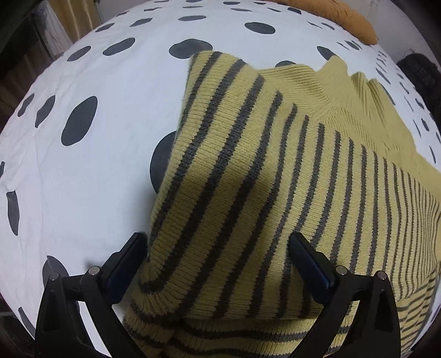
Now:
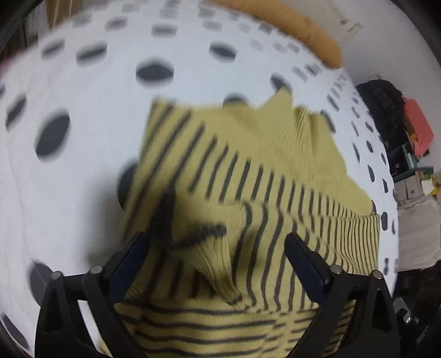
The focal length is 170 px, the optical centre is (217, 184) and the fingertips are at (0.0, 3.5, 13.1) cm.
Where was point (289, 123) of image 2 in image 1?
[351, 90]
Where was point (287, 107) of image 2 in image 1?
[344, 73]
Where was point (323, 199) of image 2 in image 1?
[405, 176]
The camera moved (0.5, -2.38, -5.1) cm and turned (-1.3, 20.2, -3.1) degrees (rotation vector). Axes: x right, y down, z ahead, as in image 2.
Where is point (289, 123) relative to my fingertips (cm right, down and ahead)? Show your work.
In image 1: (351, 90)
Lens distortion: too large to triangulate
Estimated depth ~ 24.7 cm
Right of the camera ~ 11.7 cm
Down from the camera ~ -9.9 cm
Offset = (right, down, depth) - fingertips = (11.7, -9.9, 24.7) - (0.0, 3.5, 13.1) = (11.7, -13.4, 11.6) cm
Is that point where the fingertips would close? no
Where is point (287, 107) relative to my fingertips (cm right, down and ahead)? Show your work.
In image 1: (344, 73)
Lens distortion: too large to triangulate
Estimated depth ~ 26.2 cm
Right of the camera ~ 12.5 cm
Down from the camera ~ -13.6 cm
Offset = (right, down, depth) - fingertips = (12.5, -13.6, 26.2) - (0.0, 3.5, 13.1) = (12.5, -17.1, 13.1) cm
Is that point where the fingertips would close? no
